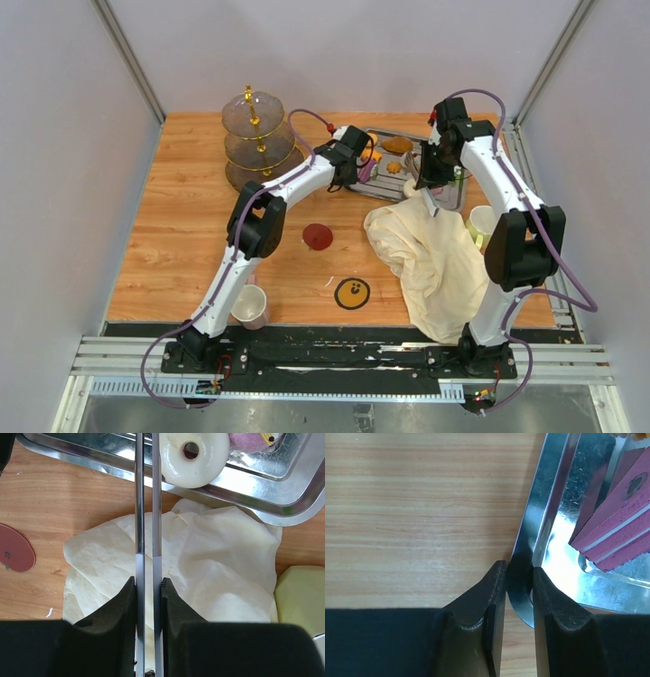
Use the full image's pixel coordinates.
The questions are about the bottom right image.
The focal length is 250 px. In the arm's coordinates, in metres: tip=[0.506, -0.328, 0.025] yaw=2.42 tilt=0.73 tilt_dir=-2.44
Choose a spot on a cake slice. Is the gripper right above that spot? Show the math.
Cake slice: at (643, 508)
Spot straight below the gripper: (520, 570)
Gap right in the image ≈ 0.056 m
Gap up in the image ≈ 0.038 m
Image right, in the arm's axes = (cos(yaw), sin(yaw)) = (cos(2.42), sin(2.42)) = (-0.751, 0.661)
Image up, in the arm's axes = (-sin(yaw), cos(yaw)) = (-0.661, -0.751)
Move = gap right · image right + gap up · image up = 0.056 · (-0.751, 0.661) + 0.038 · (-0.661, -0.751) = (-0.067, 0.008) m
New position = tip + move = (0.506, -0.328) + (-0.067, 0.008) = (0.439, -0.320) m
Distance to move = √((-0.067)² + 0.008²) = 0.067 m
Lined up (within 0.02 m)? 0.067 ≥ 0.02, so no
